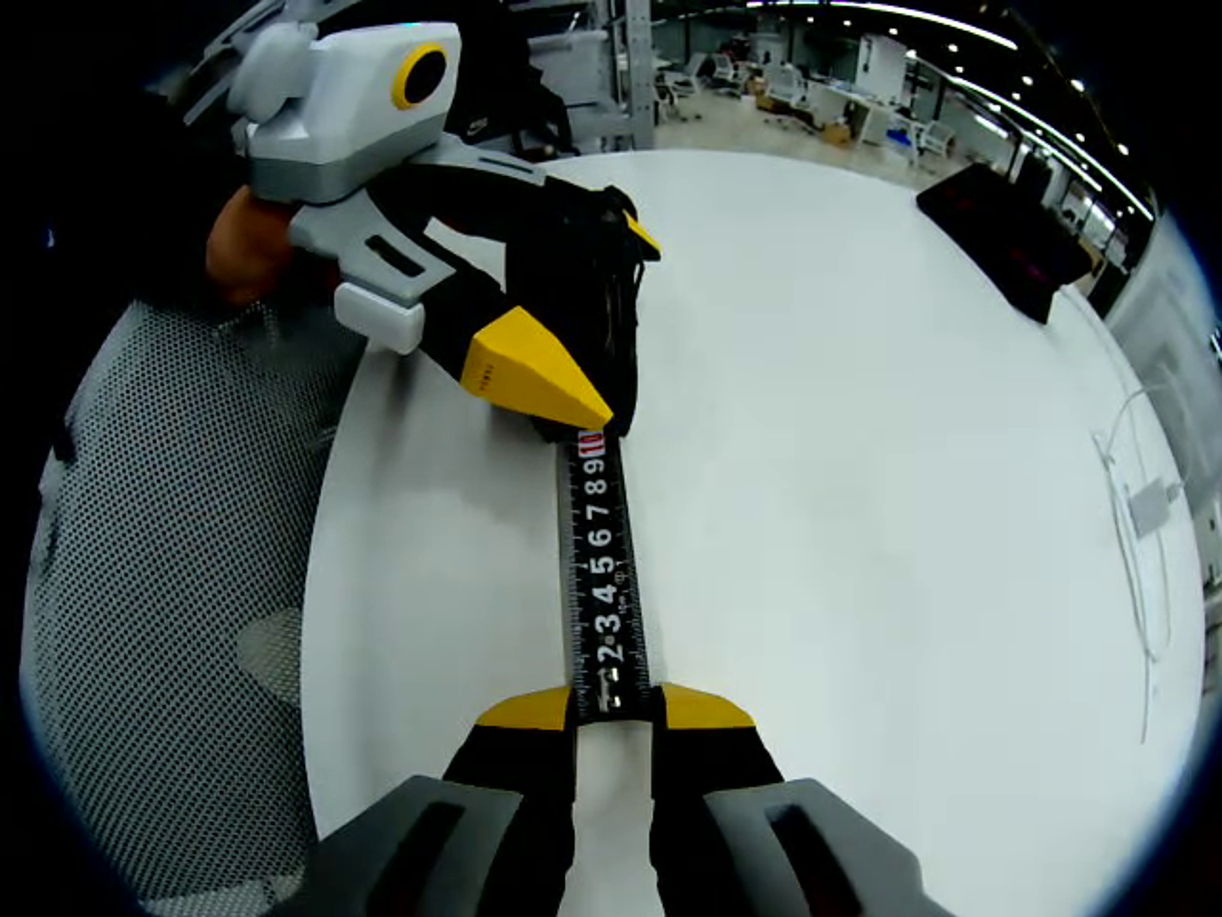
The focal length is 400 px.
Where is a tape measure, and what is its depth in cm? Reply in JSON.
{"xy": [608, 658], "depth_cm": 10.8}
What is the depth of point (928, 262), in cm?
24.0
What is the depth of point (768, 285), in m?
0.212
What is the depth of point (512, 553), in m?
0.149
